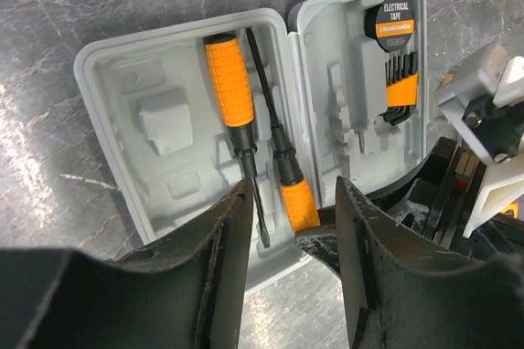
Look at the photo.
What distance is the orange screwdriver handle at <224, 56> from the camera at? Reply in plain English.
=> About 21.0 cm.
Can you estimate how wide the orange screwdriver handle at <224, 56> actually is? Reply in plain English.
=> 2.2 cm
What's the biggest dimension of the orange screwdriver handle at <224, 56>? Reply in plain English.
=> 5.7 cm.
